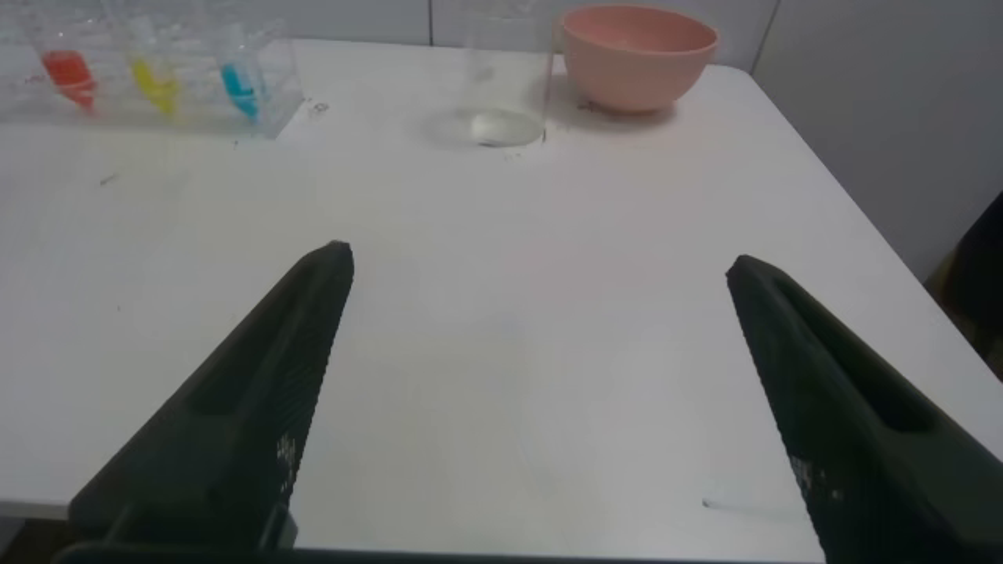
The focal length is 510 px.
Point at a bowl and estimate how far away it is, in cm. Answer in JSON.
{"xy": [655, 36], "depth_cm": 53.4}
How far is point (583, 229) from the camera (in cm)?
36.5
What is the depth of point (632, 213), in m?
0.383
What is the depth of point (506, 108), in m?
0.429
